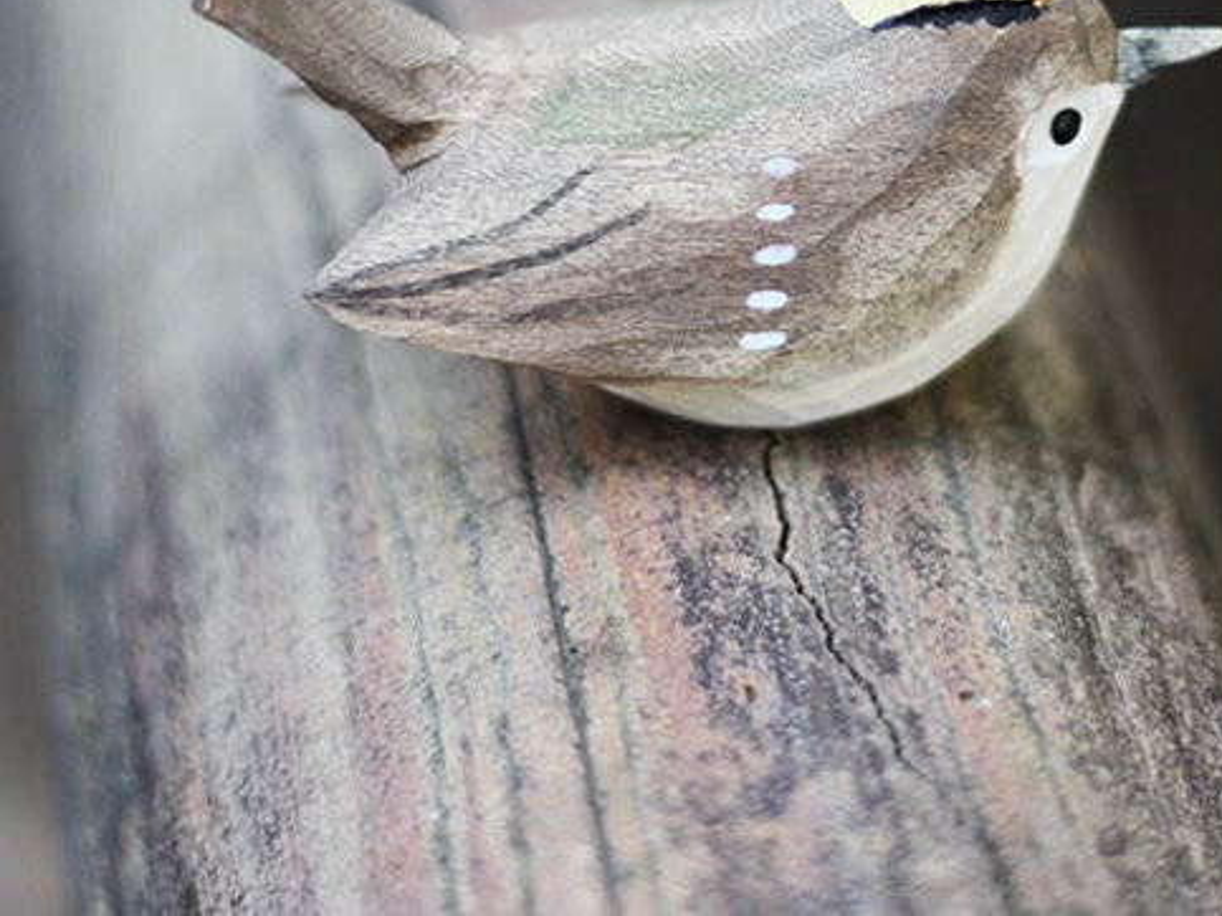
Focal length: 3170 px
depth at the wooden bird figurine at (712, 165)	29cm
the wooden bird figurine at (712, 165) end-to-end length	10cm
grip width for the wooden bird figurine at (712, 165)	4cm
